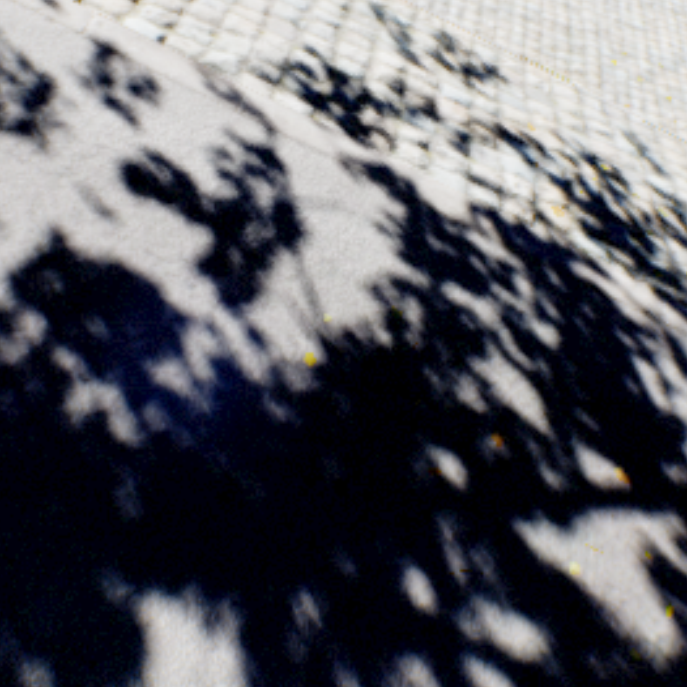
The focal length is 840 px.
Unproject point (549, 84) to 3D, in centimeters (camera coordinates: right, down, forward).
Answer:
(235, -296, 919)

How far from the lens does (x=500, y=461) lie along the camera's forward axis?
544 centimetres

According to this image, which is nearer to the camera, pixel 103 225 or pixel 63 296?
pixel 63 296

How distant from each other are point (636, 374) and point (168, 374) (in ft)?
12.0

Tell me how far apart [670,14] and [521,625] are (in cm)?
1028

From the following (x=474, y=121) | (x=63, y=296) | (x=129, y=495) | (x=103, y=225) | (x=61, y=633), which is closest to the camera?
(x=61, y=633)

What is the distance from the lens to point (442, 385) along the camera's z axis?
5.59 meters

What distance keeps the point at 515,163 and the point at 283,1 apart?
8.96 ft

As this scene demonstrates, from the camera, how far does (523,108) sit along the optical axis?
8447mm

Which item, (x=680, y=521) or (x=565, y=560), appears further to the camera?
(x=680, y=521)

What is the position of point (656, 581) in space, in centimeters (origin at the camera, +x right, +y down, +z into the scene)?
(184, 132, 544)

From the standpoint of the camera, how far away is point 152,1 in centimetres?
674

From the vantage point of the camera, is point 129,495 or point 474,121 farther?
point 474,121

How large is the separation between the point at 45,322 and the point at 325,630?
2.08 meters

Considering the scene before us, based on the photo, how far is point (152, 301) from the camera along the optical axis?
194 inches

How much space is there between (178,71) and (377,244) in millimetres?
2113

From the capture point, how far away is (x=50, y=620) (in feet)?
12.4

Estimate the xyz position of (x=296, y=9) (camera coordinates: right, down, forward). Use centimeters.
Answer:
(-46, -326, 766)

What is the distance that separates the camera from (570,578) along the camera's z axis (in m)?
5.16

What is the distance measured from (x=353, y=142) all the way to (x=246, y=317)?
2299mm

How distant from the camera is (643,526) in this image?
18.6 ft

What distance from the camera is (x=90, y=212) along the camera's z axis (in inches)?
201

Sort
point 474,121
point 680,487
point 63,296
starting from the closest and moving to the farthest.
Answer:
point 63,296, point 680,487, point 474,121
